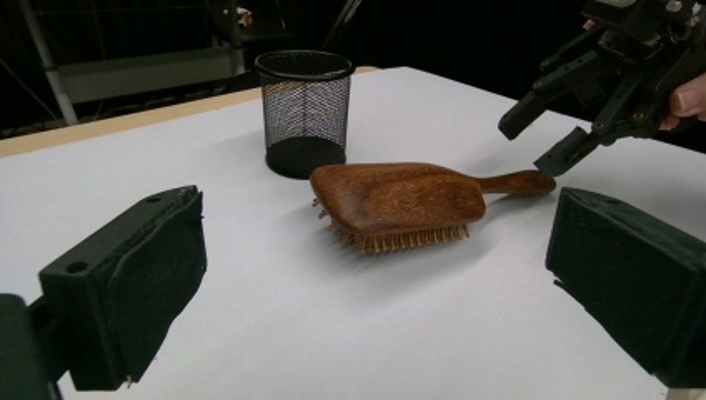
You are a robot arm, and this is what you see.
How far is the brush at <400, 195> from where the picture was taken? 9.9 inches
Depth reading at point <493, 179>? 12.5 inches
At what distance from the camera does point <403, 357> appear? 8.1 inches
Please report the distance between the lens and point <545, 177>. 13.3 inches
Can you tell how far point <94, 224> is from the camera? 10.9 inches
Estimate the true distance between point <545, 177> and the brush at <400, 195>. 6.8 inches
If I'm looking through this camera, how far away is point <573, 84>? 11.5 inches
